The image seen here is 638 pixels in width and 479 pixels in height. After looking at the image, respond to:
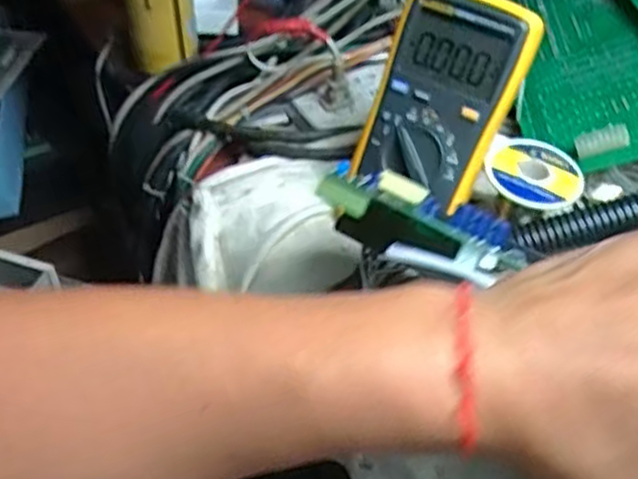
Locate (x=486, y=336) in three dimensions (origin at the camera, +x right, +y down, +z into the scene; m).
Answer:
(0.053, 0.031, 0.229)

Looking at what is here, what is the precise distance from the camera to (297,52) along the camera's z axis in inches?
24.64

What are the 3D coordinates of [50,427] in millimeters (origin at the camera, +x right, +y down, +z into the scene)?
(-84, 59, 232)

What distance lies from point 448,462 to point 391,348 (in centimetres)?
19.7

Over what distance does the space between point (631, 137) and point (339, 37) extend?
0.846ft

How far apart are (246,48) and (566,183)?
307 mm

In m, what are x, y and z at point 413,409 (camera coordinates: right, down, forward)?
(0.029, 0.052, 0.225)

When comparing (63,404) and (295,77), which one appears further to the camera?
(295,77)

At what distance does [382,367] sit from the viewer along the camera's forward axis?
0.227m

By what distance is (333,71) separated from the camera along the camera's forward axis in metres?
0.612

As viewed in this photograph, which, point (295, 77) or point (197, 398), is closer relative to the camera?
point (197, 398)

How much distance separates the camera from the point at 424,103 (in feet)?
1.558

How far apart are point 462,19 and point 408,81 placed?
51 millimetres

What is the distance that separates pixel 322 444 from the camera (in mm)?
237

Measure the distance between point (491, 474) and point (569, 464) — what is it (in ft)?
0.615

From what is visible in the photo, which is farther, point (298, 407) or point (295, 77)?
point (295, 77)

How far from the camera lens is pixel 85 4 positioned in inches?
31.74

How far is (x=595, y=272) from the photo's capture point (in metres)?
0.241

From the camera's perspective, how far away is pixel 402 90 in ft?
1.571

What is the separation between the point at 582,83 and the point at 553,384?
39.5cm

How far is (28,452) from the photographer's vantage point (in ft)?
0.765

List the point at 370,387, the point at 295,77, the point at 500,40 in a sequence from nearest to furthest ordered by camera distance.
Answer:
the point at 370,387, the point at 500,40, the point at 295,77

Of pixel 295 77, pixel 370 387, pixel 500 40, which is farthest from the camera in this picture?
pixel 295 77
